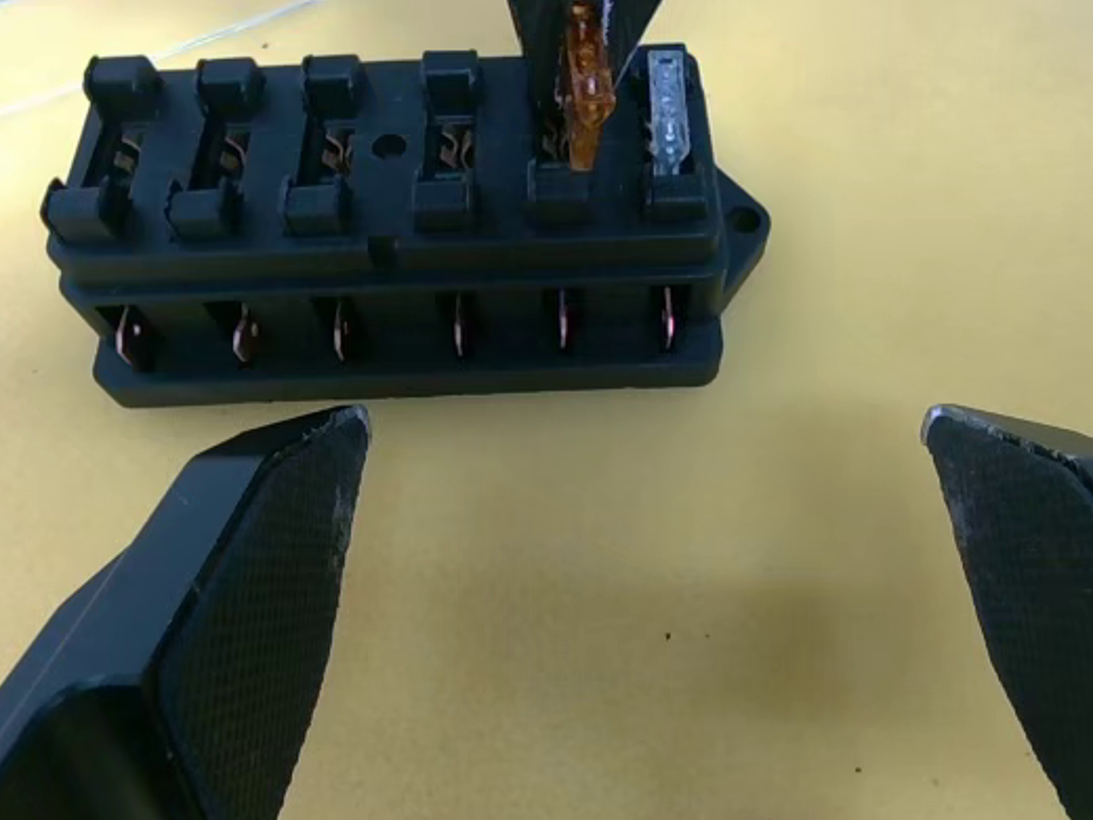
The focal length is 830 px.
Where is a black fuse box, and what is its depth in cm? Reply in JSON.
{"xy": [324, 228], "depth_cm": 10.2}
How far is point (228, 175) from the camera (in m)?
0.112
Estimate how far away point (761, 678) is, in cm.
10.1
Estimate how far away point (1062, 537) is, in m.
0.074
